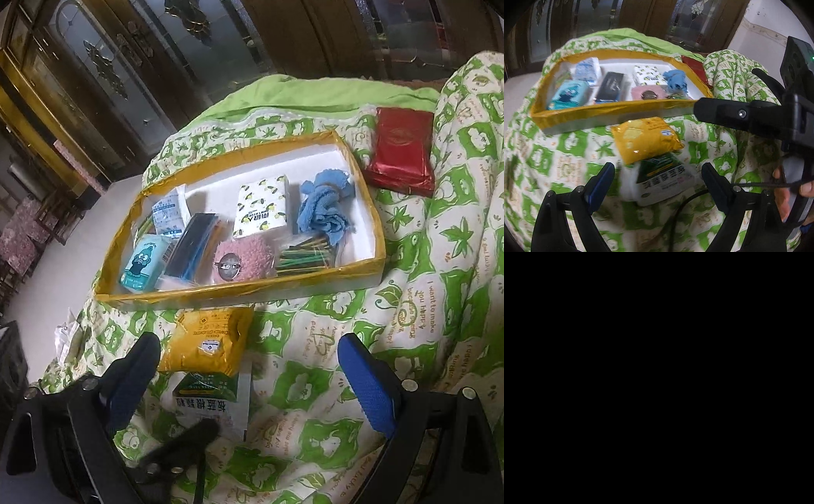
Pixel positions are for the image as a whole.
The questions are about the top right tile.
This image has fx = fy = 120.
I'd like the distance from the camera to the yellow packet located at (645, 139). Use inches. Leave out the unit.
4.9
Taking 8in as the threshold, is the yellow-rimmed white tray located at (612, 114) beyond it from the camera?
no
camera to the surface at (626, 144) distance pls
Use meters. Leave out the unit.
0.122
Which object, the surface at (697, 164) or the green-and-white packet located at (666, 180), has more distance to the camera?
surface at (697, 164)
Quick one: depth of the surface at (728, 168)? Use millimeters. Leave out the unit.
151
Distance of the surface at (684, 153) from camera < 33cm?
yes
